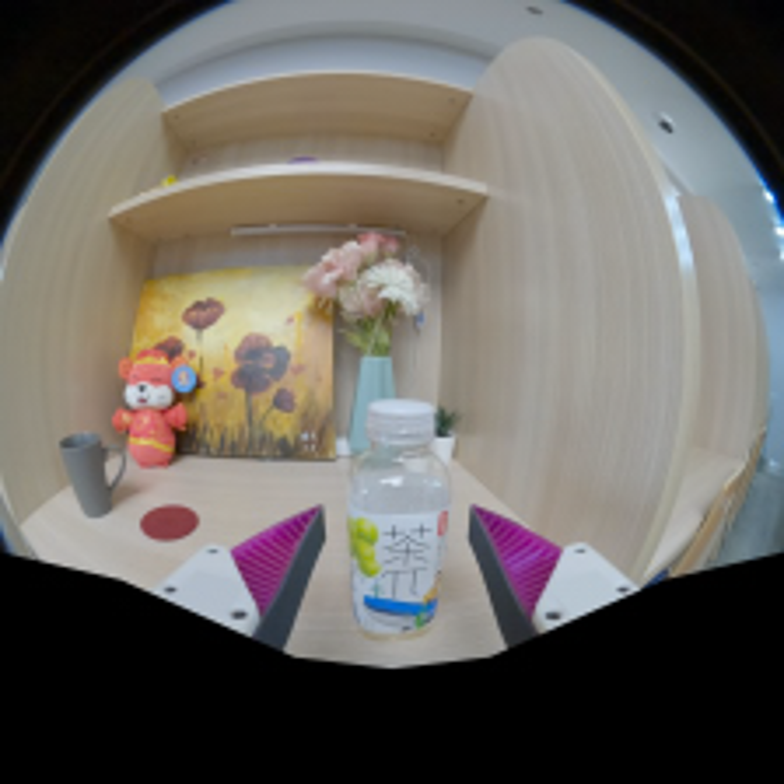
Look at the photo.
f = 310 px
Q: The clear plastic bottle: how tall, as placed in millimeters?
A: 178 mm
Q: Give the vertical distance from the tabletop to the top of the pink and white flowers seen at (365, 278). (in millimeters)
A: 401 mm
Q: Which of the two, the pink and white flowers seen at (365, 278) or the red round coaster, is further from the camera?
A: The pink and white flowers
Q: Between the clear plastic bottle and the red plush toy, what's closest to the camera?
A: The clear plastic bottle
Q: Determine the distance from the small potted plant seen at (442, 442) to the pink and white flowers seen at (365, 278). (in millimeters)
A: 329 mm
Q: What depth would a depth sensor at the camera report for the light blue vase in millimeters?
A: 529 mm
